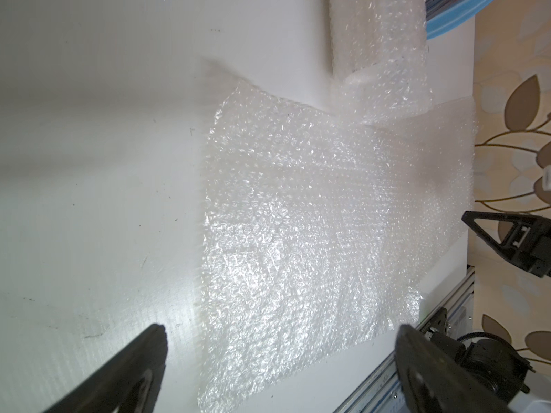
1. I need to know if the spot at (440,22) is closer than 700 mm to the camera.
yes
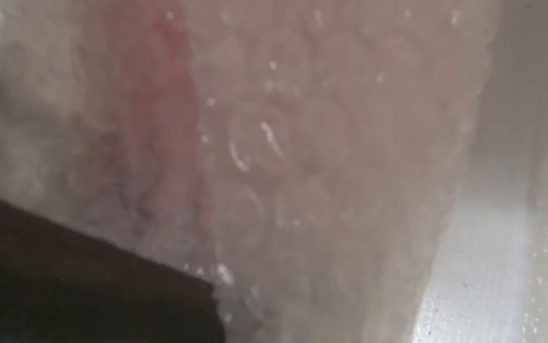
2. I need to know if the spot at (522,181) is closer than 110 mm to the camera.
no
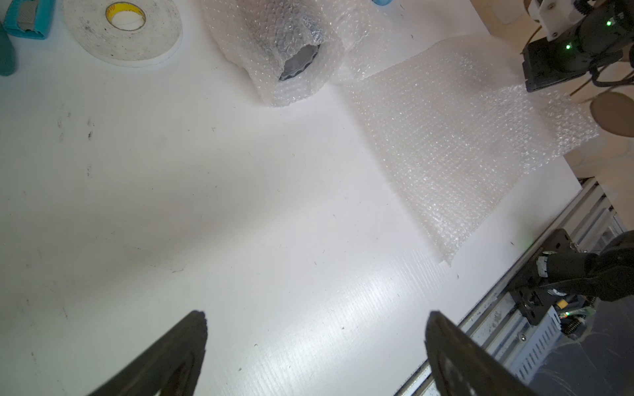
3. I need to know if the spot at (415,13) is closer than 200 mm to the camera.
no
